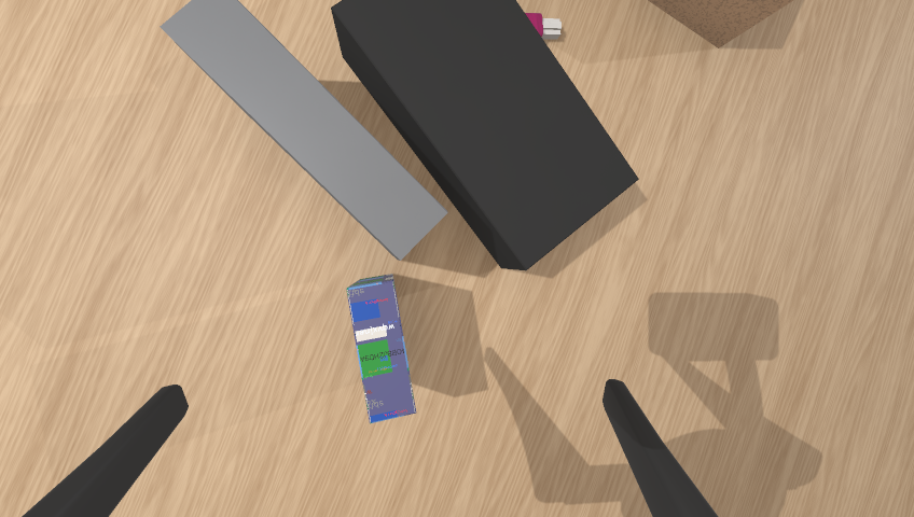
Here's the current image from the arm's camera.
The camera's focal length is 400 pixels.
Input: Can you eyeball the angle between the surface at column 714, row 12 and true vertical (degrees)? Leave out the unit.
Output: 0
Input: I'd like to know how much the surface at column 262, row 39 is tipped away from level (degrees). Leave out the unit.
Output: 0
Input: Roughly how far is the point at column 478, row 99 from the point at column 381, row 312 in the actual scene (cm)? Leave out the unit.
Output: 13.7
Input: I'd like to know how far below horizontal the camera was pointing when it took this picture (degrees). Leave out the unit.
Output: 81
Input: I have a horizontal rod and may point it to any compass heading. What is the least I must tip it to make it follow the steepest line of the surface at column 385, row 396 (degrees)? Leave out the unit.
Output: 0
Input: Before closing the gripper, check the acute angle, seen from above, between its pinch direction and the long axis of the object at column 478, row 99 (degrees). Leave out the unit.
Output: 53
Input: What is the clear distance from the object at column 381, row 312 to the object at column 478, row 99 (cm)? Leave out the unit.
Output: 6.5
